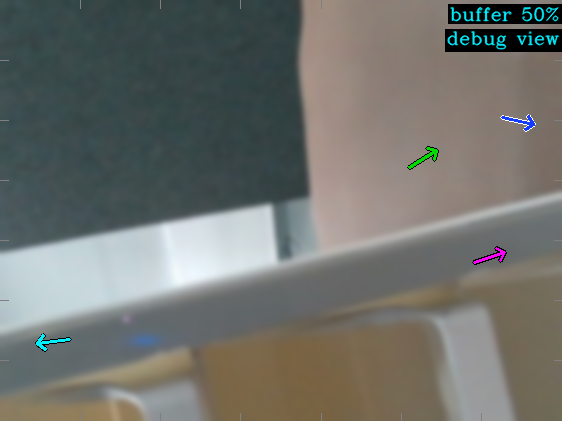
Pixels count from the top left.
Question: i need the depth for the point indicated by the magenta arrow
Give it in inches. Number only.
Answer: 5.0

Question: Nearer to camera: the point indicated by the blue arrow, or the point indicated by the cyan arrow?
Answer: point indicated by the cyan arrow

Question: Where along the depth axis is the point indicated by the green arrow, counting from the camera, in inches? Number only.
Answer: 13.1

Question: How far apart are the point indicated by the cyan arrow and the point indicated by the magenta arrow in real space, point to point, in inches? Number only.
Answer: 3.8

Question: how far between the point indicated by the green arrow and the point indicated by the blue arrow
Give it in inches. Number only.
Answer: 3.5

